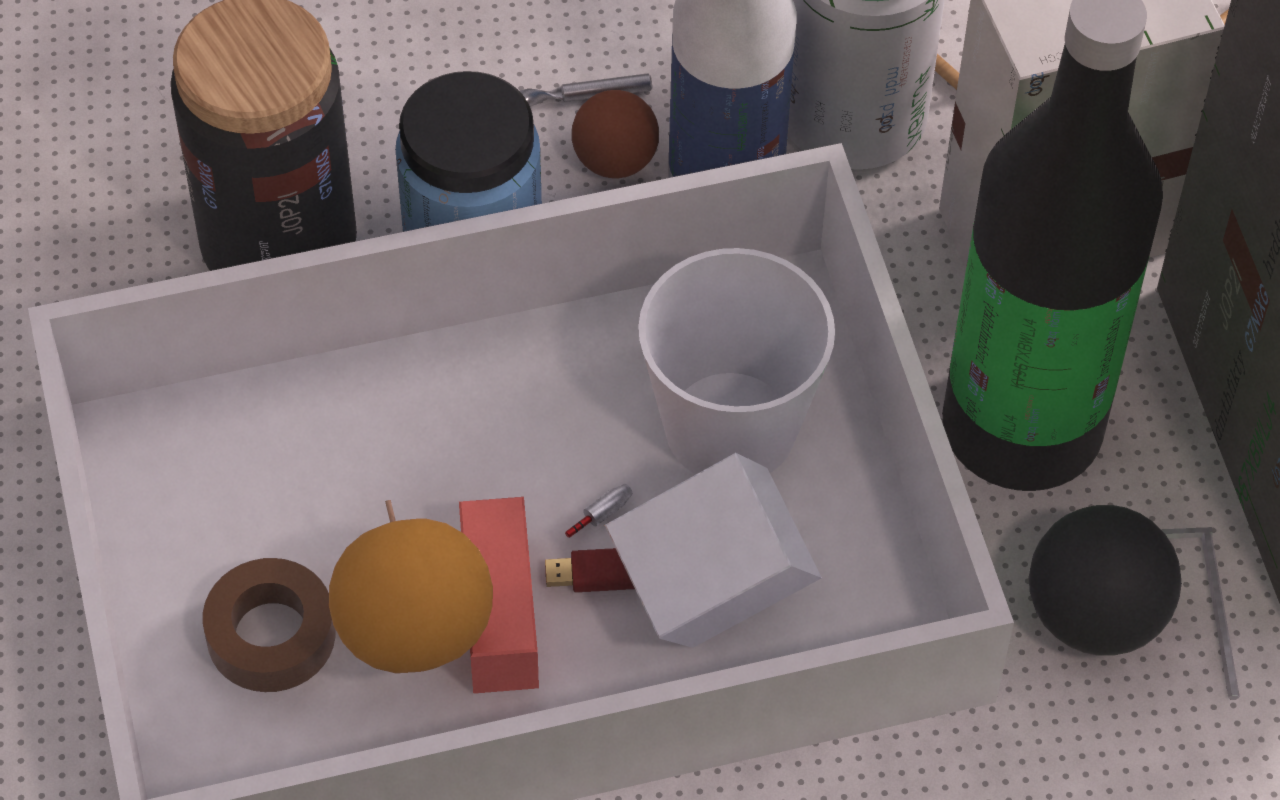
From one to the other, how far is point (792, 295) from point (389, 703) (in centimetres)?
25.7

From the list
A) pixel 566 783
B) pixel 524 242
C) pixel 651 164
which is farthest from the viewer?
pixel 651 164

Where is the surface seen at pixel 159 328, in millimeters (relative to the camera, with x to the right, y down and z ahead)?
(-219, -33, 1473)

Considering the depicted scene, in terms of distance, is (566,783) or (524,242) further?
(524,242)

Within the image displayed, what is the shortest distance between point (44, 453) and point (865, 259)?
389mm

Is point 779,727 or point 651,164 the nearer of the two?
point 779,727

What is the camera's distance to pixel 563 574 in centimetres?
145.2

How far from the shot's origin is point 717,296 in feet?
4.835

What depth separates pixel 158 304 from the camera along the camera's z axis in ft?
4.779

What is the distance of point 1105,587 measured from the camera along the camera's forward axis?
139.4 cm

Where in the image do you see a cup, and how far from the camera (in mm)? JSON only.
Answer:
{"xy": [735, 354], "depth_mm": 1504}

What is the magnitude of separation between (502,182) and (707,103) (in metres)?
0.103

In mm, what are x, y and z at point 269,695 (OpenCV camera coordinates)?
(-164, 130, 1427)

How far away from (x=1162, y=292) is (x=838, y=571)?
22.0cm

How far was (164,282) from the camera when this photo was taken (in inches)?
57.33

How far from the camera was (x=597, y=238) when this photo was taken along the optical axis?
1.501m

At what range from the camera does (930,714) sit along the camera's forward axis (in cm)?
142.4

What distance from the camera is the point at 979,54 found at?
4.742 ft

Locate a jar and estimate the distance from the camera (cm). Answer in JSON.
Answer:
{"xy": [466, 150], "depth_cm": 146.4}
